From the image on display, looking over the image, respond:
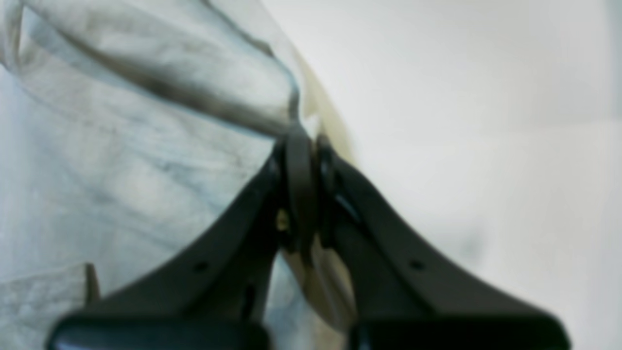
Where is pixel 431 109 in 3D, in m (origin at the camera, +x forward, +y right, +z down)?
(0.115, 0.052, -0.028)

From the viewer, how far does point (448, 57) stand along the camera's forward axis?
0.383 feet

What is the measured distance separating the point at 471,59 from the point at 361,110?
5.2 centimetres

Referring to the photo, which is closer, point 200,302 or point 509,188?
point 200,302

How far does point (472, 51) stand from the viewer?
0.116m

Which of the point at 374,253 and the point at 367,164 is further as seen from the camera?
the point at 367,164

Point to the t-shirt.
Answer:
[121,160]

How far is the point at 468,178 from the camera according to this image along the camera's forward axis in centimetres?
11.0

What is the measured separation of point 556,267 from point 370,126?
0.297ft

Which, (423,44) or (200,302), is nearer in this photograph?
(200,302)

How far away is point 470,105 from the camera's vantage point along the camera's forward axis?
0.370ft

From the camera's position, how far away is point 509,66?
11.3 cm

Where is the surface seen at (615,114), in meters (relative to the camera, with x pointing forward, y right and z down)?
(0.105, 0.123, -0.025)

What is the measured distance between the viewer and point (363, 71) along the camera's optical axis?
0.398 feet

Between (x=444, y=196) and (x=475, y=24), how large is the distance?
0.256 feet

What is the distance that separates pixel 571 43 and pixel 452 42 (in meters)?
0.048

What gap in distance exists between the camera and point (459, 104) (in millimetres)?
113

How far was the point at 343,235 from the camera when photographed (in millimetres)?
90
